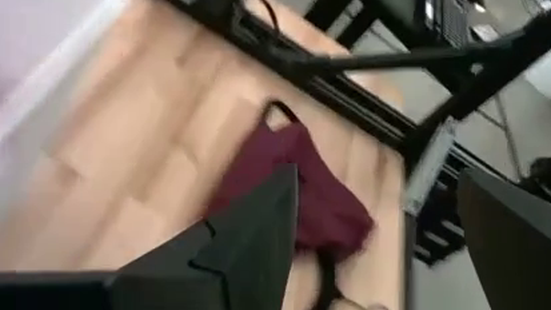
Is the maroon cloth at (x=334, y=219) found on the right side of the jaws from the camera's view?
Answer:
No.
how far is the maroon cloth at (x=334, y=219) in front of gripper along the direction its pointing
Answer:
Estimated 0.319 metres.
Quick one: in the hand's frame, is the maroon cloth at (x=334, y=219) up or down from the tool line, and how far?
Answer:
Shift 0.227 metres down.
